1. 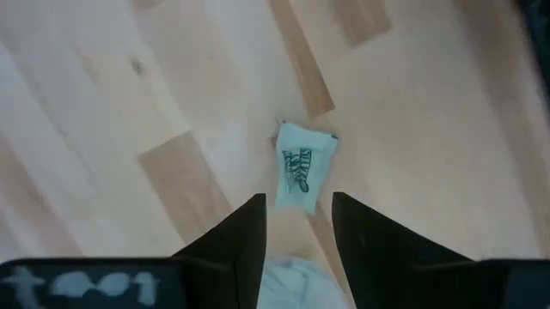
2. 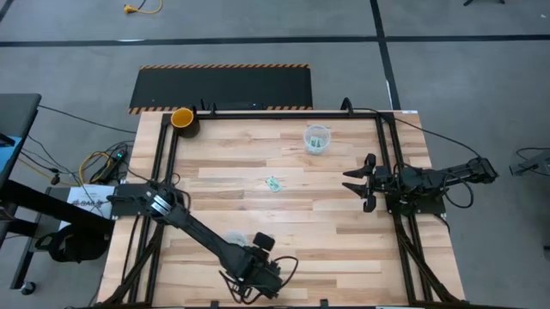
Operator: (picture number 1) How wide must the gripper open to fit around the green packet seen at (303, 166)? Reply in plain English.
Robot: The green packet seen at (303, 166) measures 29 mm across.
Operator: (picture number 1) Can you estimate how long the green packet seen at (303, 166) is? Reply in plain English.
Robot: Measured end to end, the green packet seen at (303, 166) is approximately 49 mm.
